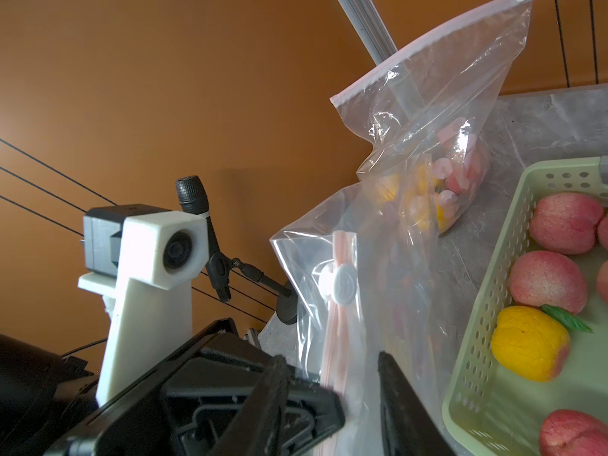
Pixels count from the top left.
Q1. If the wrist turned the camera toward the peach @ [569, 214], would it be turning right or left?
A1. right

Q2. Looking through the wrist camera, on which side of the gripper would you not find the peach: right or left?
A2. left

